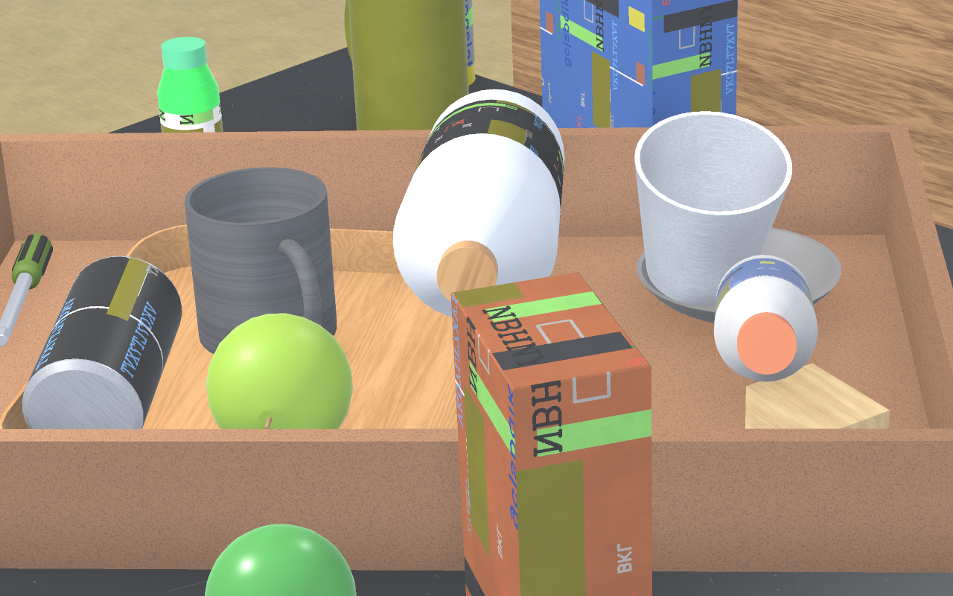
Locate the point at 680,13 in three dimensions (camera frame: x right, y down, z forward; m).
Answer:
(0.131, -0.184, 1.420)

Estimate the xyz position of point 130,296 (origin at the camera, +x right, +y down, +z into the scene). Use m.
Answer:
(-0.194, -0.001, 1.236)

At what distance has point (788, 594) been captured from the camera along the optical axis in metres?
1.077

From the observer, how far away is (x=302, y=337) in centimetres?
116.8

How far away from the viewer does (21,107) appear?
341.0cm

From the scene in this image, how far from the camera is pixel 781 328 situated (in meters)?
1.115

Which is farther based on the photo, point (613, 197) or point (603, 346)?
point (613, 197)

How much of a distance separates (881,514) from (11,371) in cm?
53.2

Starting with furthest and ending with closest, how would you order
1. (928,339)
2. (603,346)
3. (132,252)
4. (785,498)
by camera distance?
1. (132,252)
2. (928,339)
3. (785,498)
4. (603,346)

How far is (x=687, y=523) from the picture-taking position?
1085 mm

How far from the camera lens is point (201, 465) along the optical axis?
108.9 centimetres

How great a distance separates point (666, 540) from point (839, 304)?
308 mm

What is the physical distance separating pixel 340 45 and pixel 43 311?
226.3cm

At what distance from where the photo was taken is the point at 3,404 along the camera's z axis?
1.274 meters

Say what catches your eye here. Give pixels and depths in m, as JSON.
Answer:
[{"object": "cup", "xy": [707, 180], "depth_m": 1.324}, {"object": "mug", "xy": [259, 252], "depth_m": 1.269}]

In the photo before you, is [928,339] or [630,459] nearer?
[630,459]

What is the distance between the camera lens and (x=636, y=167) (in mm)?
1262

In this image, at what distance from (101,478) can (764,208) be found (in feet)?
1.325
